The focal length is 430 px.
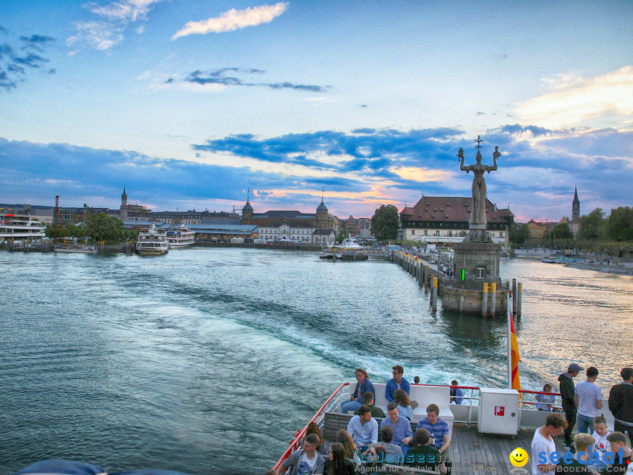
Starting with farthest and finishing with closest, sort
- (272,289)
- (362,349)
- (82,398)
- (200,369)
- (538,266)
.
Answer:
(538,266) → (272,289) → (362,349) → (200,369) → (82,398)

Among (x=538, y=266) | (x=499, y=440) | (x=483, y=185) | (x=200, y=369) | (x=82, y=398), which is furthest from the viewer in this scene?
(x=538, y=266)

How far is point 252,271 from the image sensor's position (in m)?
57.8

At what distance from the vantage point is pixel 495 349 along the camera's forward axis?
2152 cm

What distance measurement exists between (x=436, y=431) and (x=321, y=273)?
52187 millimetres

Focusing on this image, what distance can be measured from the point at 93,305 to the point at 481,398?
93.3 ft

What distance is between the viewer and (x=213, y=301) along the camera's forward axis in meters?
33.4

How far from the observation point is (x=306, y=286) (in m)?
43.9

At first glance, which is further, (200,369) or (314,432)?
(200,369)

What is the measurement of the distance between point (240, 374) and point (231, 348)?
3.66m

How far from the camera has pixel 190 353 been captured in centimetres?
1910

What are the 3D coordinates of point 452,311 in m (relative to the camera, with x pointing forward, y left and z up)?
(29.42, -9.18, -5.05)

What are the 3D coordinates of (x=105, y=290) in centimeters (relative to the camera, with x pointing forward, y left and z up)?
(3698, 1838, -464)

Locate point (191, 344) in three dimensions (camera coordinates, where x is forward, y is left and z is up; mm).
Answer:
(20766, 6079, -5187)

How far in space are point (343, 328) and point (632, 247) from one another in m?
70.7

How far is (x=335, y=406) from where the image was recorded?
9.87m

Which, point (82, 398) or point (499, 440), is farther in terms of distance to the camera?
point (82, 398)

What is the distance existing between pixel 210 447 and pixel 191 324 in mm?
14546

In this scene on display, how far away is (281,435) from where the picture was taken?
11.9 m

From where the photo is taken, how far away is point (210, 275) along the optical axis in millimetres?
51740

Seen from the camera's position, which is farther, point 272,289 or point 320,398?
point 272,289

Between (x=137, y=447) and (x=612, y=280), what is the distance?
63.4 meters

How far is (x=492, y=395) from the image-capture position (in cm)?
827
